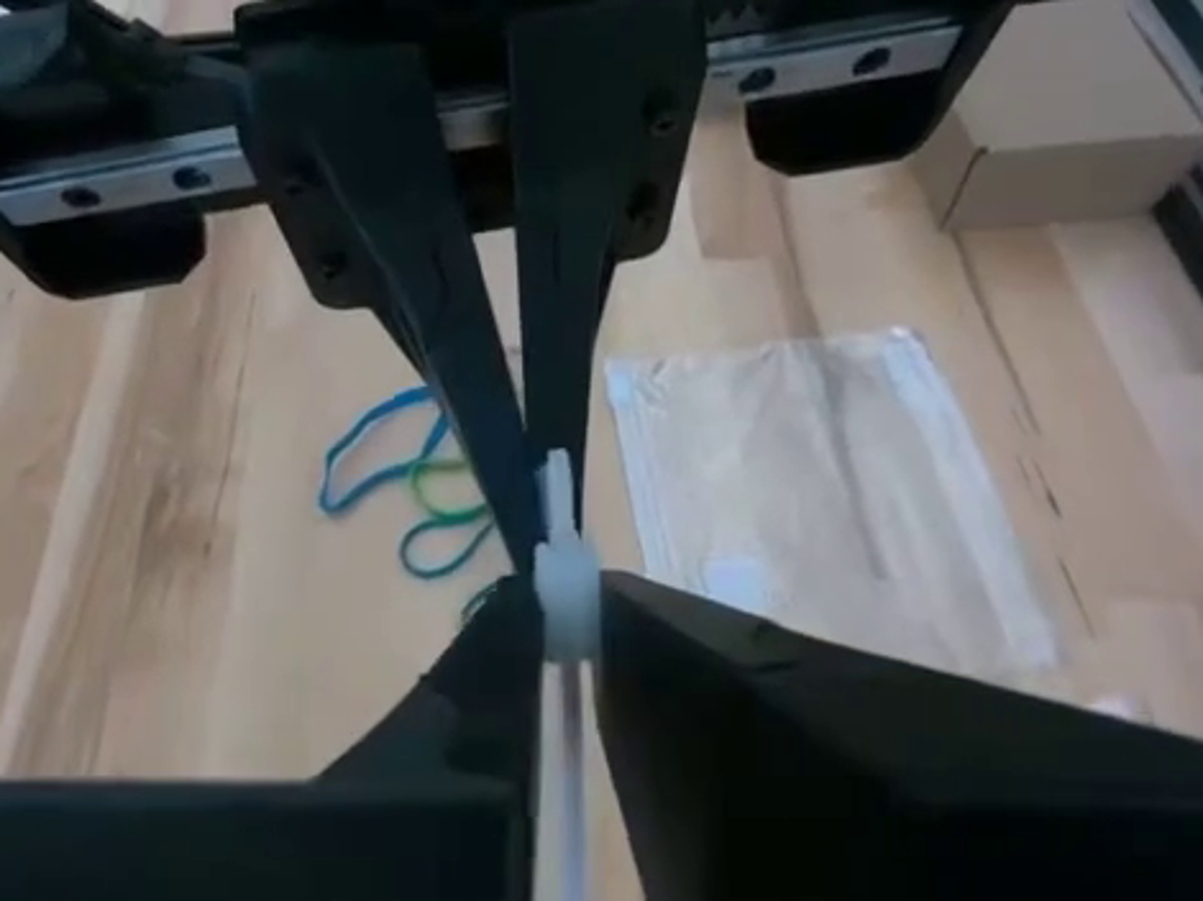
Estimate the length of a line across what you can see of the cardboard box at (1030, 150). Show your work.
Actual size ≈ 12.8 cm
Endpoints: (941, 223), (1156, 48)
Size in pixels = √((1156 - 941)² + (223 - 48)²) = 277 px
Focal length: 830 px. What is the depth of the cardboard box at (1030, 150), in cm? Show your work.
Depth = focal length × actual size / size in pixels = 830 × 12.8 / 277 = 38.4 cm
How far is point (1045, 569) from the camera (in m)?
0.329
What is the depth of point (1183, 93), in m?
0.385
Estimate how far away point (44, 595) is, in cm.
35.7
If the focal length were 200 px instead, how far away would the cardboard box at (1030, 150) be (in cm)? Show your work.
Depth = focal length × actual size / size in pixels = 200 × 12.8 / 277 = 9.2 cm
